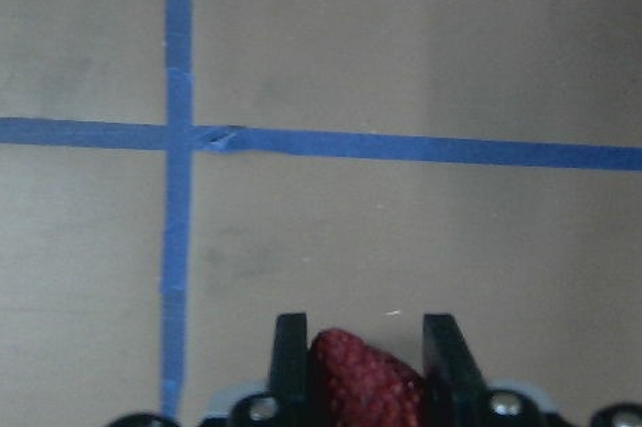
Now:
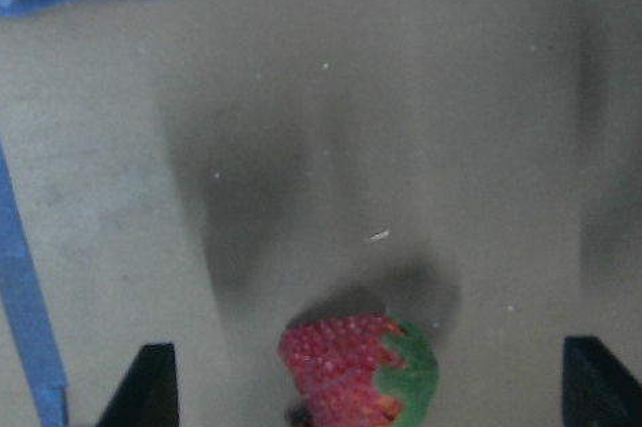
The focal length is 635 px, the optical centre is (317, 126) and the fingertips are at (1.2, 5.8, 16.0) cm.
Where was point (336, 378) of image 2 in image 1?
[382, 389]
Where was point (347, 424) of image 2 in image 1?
out of view
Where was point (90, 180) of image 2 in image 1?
[234, 251]
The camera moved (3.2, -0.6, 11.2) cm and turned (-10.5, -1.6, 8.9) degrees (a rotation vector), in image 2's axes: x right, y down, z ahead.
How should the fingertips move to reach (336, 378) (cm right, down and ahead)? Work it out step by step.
In image 1: (382, 389)
Lens distortion: small
Corrected for the turn = (382, 389) rotated by (10.5, 1.6, -8.9) degrees = (425, 249)
Disparity in y = 249 - 378 = -129 px
Pixels from centre = 249 - 126 = 123 px
Depth = (focal length · move down - pixels from centre · move ahead) / disparity = (635 · (-0.6) - 123 · 11.2) / (-129) = (-381 - 1377.6) / (-129) = -1758.6 / (-129) = 13.6 cm
Right of the camera = (x - centre x) · depth / focal length = (336 - 317) · 13.6 / 635 = 0.4 cm
Down from the camera = (y - centre y) · depth / focal length = (378 - 126) · 13.6 / 635 = 5.4 cm
Offset = (right, down, depth) - fingertips = (0.4, 5.4, 13.6) - (1.2, 5.8, 16.0) = (-0.8, -0.4, -2.4) cm
Would the fingertips close on that exact spot? yes
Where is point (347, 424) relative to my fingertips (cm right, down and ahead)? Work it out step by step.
In image 1: out of view, so can't triangulate
Estimated depth ≈ 14.4 cm
Right of the camera = (x - centre x) · depth / focal length = (347 - 317) · 14.4 / 635 = 0.7 cm
Down from the camera = (y - centre y) · depth / focal length = (424 - 126) · 14.4 / 635 = 6.8 cm
Offset = (right, down, depth) - fingertips = (0.7, 6.8, 14.4) - (1.2, 5.8, 16.0) = (-0.5, 1.0, -1.6) cm
Would the fingertips close on that exact spot? yes
